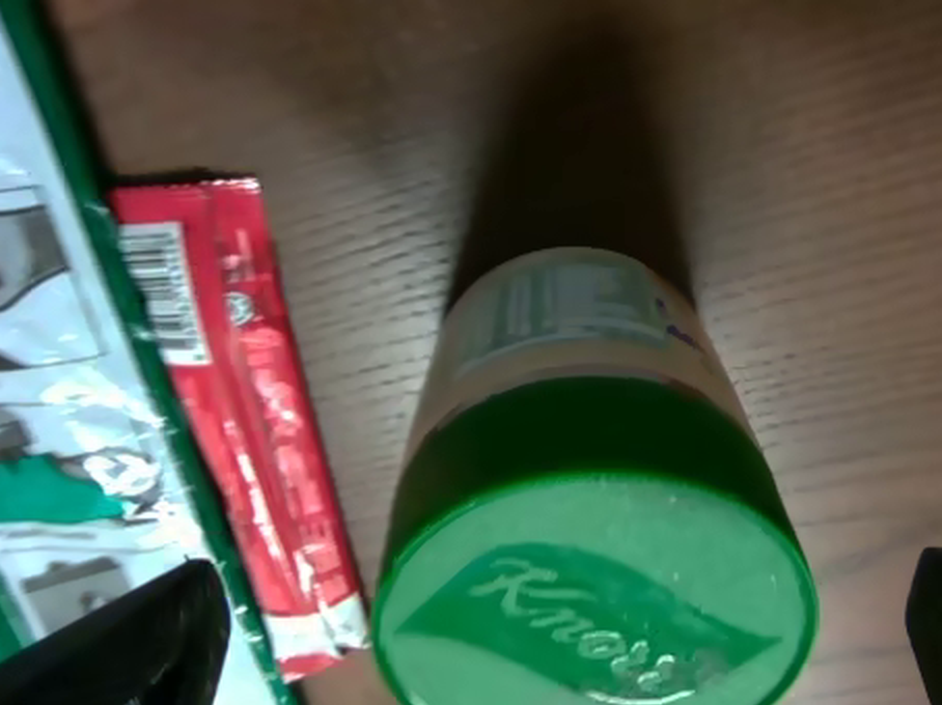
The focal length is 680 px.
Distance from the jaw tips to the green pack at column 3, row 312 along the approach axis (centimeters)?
6.4 centimeters

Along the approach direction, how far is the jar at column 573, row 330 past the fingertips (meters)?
0.033 meters

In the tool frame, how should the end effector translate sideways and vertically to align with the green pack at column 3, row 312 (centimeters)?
left 12.1 centimeters; up 2.2 centimeters

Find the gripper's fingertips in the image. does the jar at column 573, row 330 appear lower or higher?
higher

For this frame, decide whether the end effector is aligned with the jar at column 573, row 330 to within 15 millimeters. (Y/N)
N

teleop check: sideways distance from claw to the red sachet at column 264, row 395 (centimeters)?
left 7.3 centimeters

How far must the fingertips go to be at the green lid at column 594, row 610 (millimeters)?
6 millimeters

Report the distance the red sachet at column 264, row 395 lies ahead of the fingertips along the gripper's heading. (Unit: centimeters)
7.7 centimeters

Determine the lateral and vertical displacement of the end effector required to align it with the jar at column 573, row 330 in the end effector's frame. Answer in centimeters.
right 0.3 centimeters; up 3.0 centimeters

